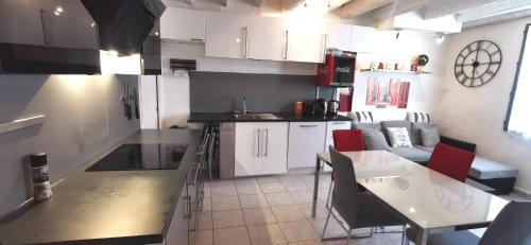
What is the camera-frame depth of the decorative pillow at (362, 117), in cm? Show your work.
Edges: (353, 119), (373, 118)
True size across the view: about 33.5 cm
Size in the image = sqrt((373 - 353)^2 + (119 - 118)^2) = 20 px
Focal length: about 260 px
Distance from the camera = focal length * true size / size in the image = 260 * 33.5 / 20 = 435.5 cm
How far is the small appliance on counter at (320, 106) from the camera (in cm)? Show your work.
Edges: (321, 98), (321, 114)
True size across the view: about 24.4 cm
Size in the image = 114 - 98 = 16 px
Distance from the camera = focal length * true size / size in the image = 260 * 24.4 / 16 = 396.5 cm
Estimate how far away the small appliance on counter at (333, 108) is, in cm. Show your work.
Edges: (332, 99), (332, 115)
True size across the view: about 24.9 cm
Size in the image = 115 - 99 = 16 px
Distance from the camera = focal length * true size / size in the image = 260 * 24.9 / 16 = 404.6 cm
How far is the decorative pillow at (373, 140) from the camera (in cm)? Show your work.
Edges: (364, 146), (389, 146)
True size across the view: about 34.3 cm
Size in the image = 389 - 364 = 25 px
Distance from the camera = focal length * true size / size in the image = 260 * 34.3 / 25 = 356.7 cm
